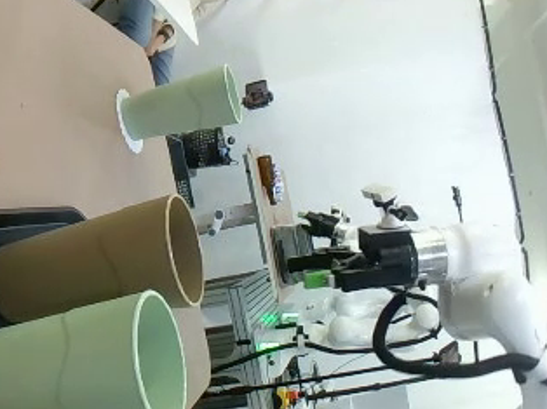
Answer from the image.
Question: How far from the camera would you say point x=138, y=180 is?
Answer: 889 mm

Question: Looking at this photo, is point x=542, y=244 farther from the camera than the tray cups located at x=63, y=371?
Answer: yep

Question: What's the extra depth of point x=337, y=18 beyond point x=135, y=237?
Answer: 2836 mm

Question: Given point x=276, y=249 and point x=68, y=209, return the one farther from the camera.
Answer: point x=276, y=249

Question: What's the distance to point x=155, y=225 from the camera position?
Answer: 429 mm

